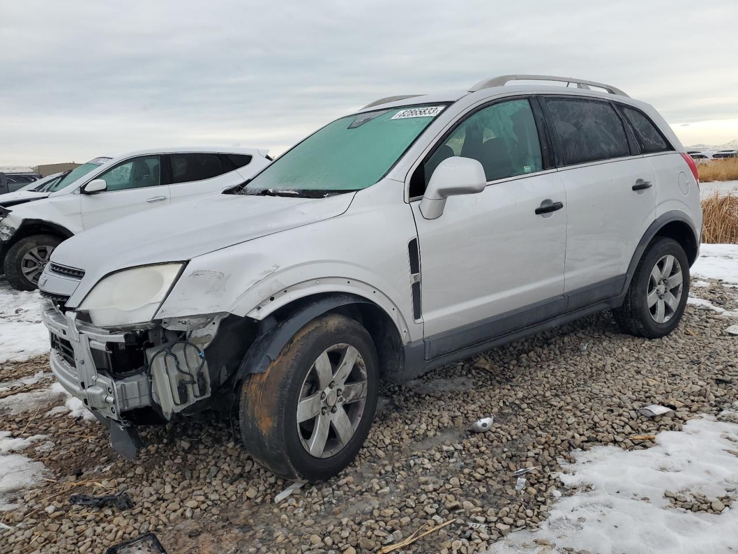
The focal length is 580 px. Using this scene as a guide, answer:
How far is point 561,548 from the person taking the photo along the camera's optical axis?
7.50 ft

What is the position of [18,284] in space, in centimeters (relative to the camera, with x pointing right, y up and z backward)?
(-471, -10, -776)

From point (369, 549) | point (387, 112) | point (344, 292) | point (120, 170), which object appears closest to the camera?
point (369, 549)

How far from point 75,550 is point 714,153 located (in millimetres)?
30308

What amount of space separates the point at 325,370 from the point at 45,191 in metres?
7.57

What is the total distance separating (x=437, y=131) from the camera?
3227 mm

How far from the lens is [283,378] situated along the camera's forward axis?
2.53 metres

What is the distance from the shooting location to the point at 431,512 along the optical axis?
8.54 feet

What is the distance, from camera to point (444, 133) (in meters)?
3.25

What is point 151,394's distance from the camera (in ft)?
8.14

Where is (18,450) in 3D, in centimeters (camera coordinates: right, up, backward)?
(-206, -102, -338)

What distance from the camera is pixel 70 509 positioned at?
9.00 feet

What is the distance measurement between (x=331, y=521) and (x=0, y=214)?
7.20 m

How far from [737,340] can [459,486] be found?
329cm

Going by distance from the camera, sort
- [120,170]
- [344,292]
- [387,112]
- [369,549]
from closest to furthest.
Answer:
[369,549] < [344,292] < [387,112] < [120,170]

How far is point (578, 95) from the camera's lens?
417 cm

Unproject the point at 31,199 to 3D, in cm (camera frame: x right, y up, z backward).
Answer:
(-465, 107, -794)

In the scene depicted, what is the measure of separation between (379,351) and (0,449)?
232cm

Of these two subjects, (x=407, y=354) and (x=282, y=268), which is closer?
(x=282, y=268)

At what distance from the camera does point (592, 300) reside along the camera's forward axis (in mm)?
4105

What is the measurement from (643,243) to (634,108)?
1119 millimetres

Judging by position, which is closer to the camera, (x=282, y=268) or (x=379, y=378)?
(x=282, y=268)
